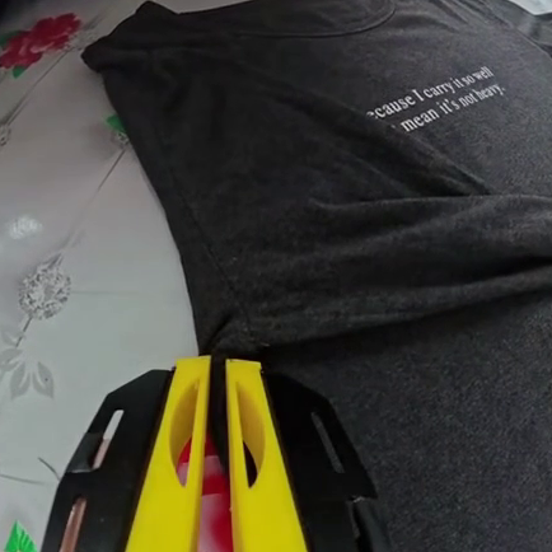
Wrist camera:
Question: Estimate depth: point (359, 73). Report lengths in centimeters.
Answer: 35.8 cm.

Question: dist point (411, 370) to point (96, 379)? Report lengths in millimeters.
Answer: 248 mm.

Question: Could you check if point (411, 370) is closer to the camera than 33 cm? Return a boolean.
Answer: True

